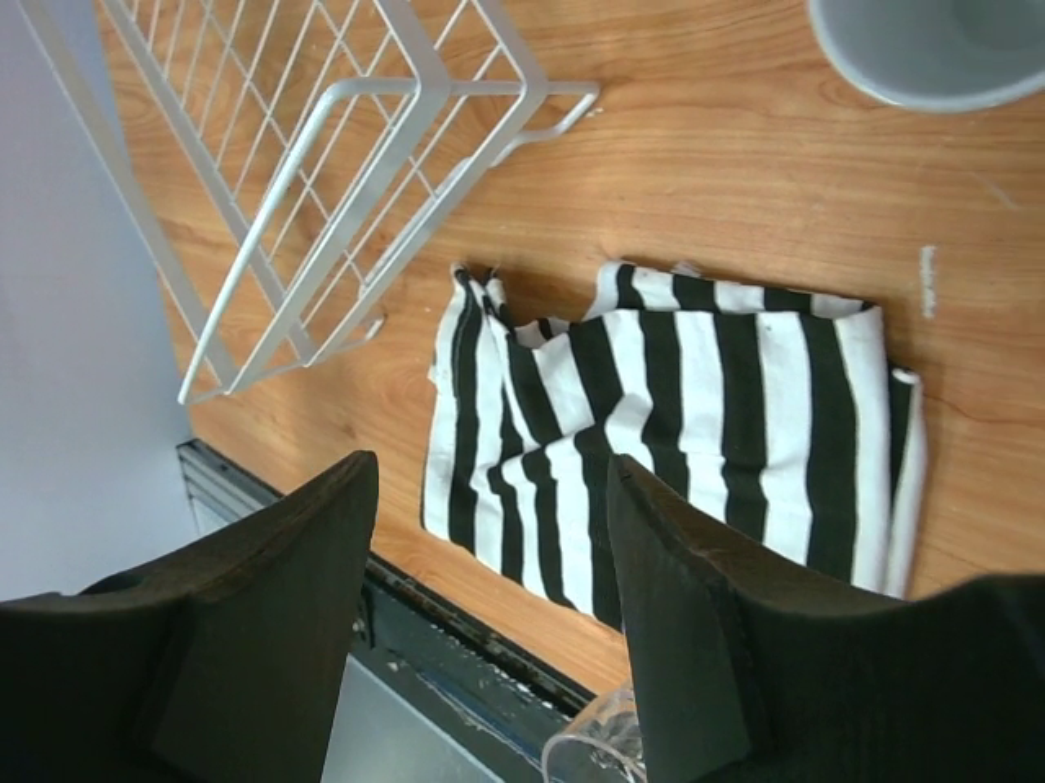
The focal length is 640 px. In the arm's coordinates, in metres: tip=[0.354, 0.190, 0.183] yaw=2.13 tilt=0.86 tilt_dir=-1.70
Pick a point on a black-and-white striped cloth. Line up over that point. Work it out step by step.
Black-and-white striped cloth: at (760, 398)
Where the gripper would land: (758, 334)
Offset right in the picture ≈ 0.004 m
Offset up in the picture ≈ -0.027 m
Picture right, in the arm's axes = (cos(yaw), sin(yaw)) = (cos(2.13), sin(2.13)) = (-0.531, 0.848)
Picture up, in the arm's axes = (-sin(yaw), cos(yaw)) = (-0.848, -0.531)
Move = offset right × picture right + offset up × picture up = 0.004 × (-0.531, 0.848) + (-0.027) × (-0.848, -0.531) = (0.021, 0.018) m
New position = tip + move = (0.354, 0.190) + (0.021, 0.018) = (0.375, 0.208) m
Distance to move = √(0.021² + 0.018²) = 0.028 m
Lined up to begin with (within 0.02 m)? 0.028 ≥ 0.02, so no
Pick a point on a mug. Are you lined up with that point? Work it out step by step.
Mug: at (923, 56)
Where the gripper would land: (758, 334)
Offset right in the picture ≈ 0.054 m
Offset up in the picture ≈ 0.092 m
Picture right, in the arm's axes = (cos(yaw), sin(yaw)) = (cos(2.13), sin(2.13)) = (-0.531, 0.848)
Picture up, in the arm's axes = (-sin(yaw), cos(yaw)) = (-0.848, -0.531)
Move = offset right × picture right + offset up × picture up = 0.054 × (-0.531, 0.848) + 0.092 × (-0.848, -0.531) = (-0.107, -0.003) m
New position = tip + move = (0.354, 0.190) + (-0.107, -0.003) = (0.247, 0.187) m
Distance to move = √((-0.107)² + (-0.003)²) = 0.107 m
Lined up (within 0.02 m)? 0.107 ≥ 0.02, so no
